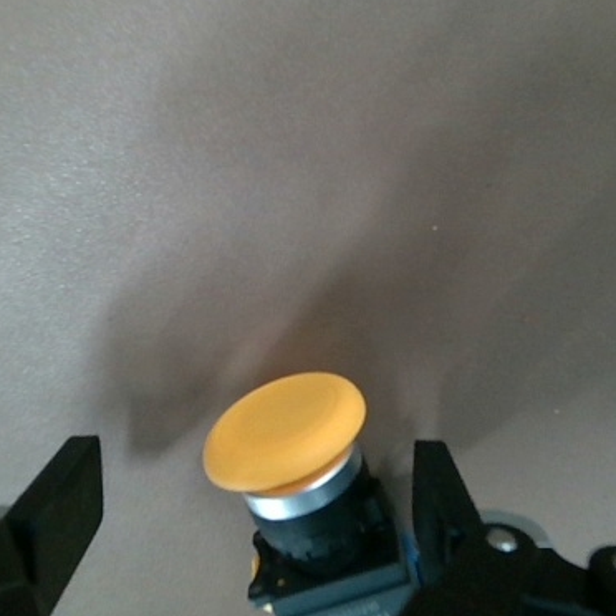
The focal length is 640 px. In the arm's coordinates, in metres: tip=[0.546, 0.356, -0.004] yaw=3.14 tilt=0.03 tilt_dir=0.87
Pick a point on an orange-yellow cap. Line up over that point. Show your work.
Orange-yellow cap: at (292, 428)
Going straight down, the gripper lands at: (263, 465)
Error right in the image ≈ 0.008 m
Error up in the image ≈ 0.020 m
Image right, in the arm's axes = (cos(yaw), sin(yaw)) = (cos(3.14), sin(3.14)) = (-1.000, 0.002)
Image up, in the arm's axes = (-sin(yaw), cos(yaw)) = (-0.002, -1.000)
Move = error right * image right + error up * image up = 0.008 * (-1.000, 0.002) + 0.020 * (-0.002, -1.000) = (-0.008, -0.020) m
Goal = tip + move = (0.546, 0.356) + (-0.008, -0.020) = (0.538, 0.336) m
Length of the move = sqrt((-0.008)^2 + (-0.020)^2) = 0.022 m
Already lined up (within 0.02 m)? 0.022 >= 0.02, so no
